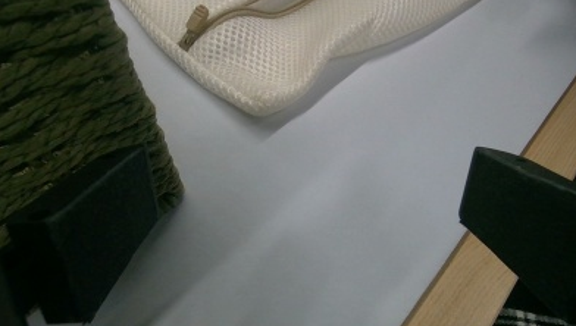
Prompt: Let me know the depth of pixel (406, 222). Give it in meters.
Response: That's 0.148 meters.

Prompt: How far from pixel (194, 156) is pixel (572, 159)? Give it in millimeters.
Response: Approximately 208 millimeters.

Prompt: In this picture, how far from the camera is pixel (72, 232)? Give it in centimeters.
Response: Somewhere near 5.6 centimeters.

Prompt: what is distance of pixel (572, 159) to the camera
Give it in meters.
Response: The camera is 0.179 meters from pixel (572, 159).

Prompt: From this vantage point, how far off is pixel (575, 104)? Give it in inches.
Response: Maybe 8.0 inches.

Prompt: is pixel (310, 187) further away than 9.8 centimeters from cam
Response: Yes

